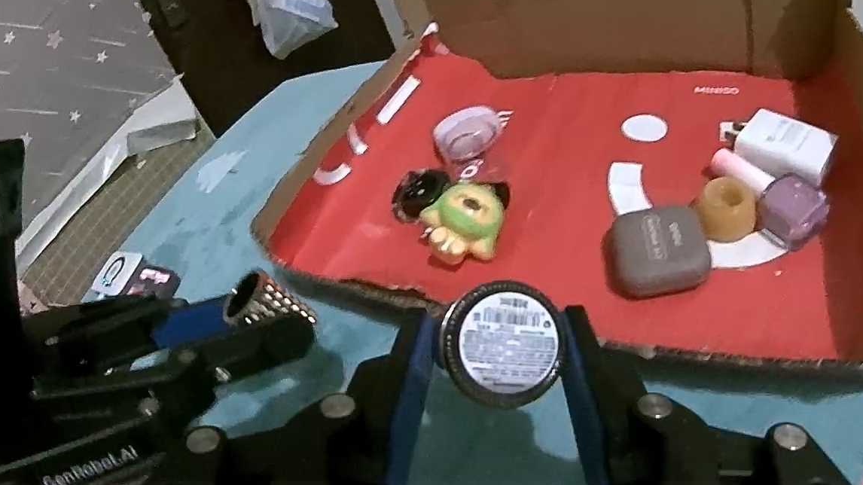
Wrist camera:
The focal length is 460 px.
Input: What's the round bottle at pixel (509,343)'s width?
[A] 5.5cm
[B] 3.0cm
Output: B
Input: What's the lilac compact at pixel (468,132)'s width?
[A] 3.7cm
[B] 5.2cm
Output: B
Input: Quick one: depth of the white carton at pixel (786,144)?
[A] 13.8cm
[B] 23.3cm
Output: B
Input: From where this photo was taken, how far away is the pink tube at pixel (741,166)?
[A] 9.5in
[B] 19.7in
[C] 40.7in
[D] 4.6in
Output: A
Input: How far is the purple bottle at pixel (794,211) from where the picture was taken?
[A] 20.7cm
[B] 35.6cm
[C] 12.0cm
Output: A
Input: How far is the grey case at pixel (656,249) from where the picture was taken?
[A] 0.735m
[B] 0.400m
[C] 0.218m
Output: C
